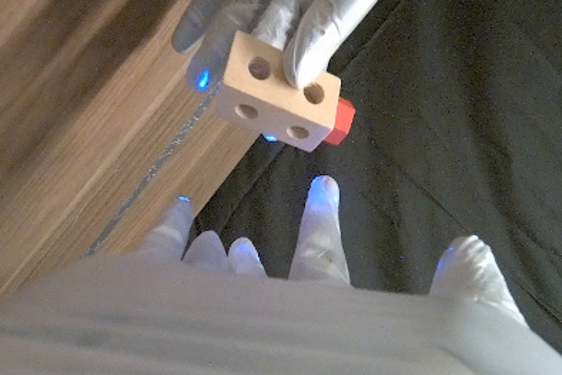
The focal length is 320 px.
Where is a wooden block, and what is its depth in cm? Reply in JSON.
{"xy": [288, 113], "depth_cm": 17.4}
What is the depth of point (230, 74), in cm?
16.6
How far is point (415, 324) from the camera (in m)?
0.066
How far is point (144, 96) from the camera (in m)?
0.304
